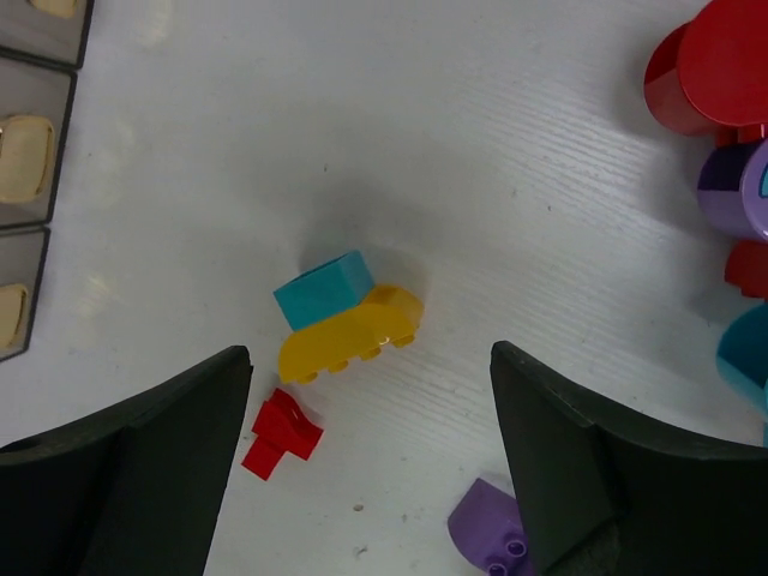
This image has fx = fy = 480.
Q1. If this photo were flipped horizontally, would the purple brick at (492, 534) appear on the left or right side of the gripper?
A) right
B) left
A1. B)

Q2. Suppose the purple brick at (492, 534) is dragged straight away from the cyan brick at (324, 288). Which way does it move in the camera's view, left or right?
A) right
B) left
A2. A)

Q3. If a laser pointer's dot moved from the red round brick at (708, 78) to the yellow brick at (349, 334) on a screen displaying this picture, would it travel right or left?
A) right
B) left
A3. B)

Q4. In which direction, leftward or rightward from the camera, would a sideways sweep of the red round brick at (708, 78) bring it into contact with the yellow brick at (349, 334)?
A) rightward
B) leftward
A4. B)

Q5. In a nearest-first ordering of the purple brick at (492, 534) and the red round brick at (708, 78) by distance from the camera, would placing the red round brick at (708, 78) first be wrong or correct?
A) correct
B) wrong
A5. A)

